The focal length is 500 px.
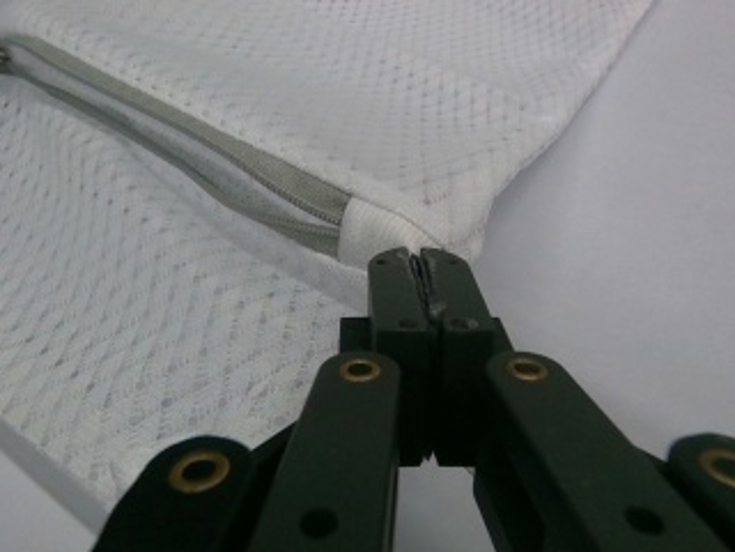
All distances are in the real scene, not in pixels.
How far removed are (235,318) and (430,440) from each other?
6.8 centimetres

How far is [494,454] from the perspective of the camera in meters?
0.070

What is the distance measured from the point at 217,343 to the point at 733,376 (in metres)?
0.140

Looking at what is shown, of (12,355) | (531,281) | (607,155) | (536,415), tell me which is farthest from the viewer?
(607,155)

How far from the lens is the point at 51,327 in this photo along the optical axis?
0.137m

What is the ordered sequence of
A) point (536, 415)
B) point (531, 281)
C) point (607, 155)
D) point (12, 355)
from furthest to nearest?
point (607, 155)
point (531, 281)
point (12, 355)
point (536, 415)

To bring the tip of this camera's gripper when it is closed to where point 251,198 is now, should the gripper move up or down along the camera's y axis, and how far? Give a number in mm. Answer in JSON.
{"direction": "up", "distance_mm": 28}

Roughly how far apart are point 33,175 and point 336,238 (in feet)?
0.377

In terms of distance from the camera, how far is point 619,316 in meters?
0.146

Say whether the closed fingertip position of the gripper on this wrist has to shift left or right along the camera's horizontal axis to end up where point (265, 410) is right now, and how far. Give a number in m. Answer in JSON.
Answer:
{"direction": "left", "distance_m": 0.036}

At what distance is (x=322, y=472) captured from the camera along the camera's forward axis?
0.174 ft

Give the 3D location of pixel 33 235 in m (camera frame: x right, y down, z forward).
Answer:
(-0.106, -0.013, 0.161)

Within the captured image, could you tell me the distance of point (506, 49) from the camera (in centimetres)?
22.5

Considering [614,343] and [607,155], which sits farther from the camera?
[607,155]

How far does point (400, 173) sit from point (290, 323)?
0.183ft

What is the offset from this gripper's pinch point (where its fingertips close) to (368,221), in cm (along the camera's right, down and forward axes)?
(-1.2, -1.9, 0.3)

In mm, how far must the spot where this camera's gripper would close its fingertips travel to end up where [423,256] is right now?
17

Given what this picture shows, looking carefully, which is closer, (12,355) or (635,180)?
(12,355)

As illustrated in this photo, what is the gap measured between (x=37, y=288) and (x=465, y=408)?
0.435 feet

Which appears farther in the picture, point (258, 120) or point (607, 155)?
point (607, 155)

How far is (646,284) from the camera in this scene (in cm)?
15.2

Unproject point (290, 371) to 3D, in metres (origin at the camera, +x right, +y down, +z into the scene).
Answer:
(-0.018, 0.023, 0.121)

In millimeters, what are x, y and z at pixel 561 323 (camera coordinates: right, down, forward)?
(58, 14, 146)

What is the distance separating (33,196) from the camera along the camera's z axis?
0.168 meters

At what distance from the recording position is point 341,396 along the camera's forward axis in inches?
2.53

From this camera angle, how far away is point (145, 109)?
0.153 metres

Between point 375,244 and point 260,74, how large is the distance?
12.3 cm
